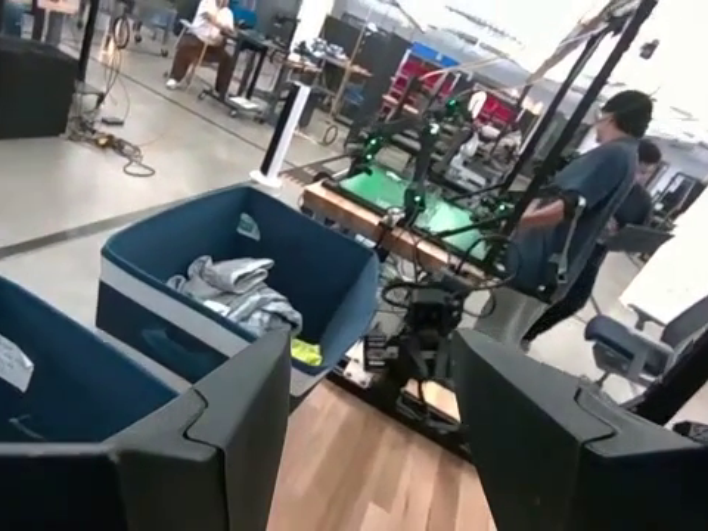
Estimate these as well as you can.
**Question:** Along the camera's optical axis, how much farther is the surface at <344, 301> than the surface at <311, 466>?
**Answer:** It's 12.7cm deeper.

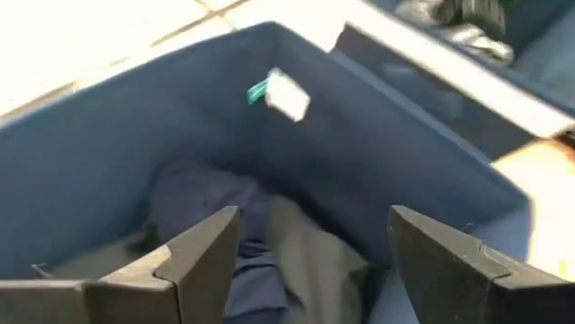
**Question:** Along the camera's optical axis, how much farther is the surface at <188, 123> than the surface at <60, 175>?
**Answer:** It's 5.6cm deeper.

